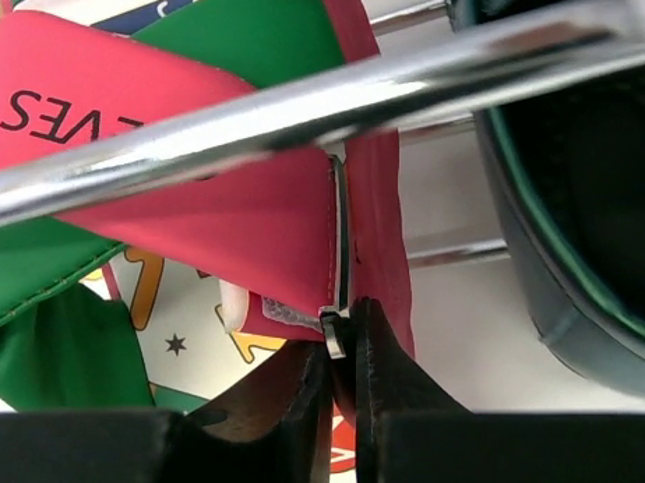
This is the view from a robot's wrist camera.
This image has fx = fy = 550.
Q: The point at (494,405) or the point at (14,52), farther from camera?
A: point at (494,405)
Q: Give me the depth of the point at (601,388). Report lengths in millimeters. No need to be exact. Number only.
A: 219
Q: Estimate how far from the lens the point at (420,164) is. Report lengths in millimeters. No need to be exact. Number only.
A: 262
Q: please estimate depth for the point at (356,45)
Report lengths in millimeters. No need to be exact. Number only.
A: 143
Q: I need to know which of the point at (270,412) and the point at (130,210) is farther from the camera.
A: point at (130,210)
